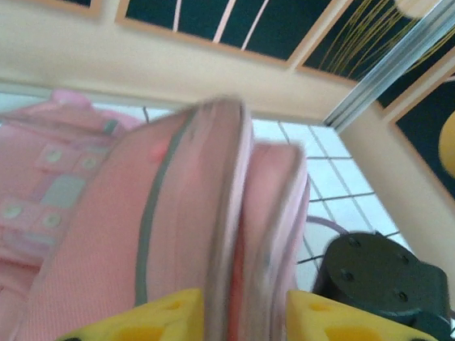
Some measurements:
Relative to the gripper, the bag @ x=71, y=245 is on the left.
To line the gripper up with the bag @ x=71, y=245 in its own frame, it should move 0.141 m left and 0.088 m down.
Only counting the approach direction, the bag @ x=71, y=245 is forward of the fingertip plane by 0.146 m.
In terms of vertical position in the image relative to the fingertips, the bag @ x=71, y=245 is further up.
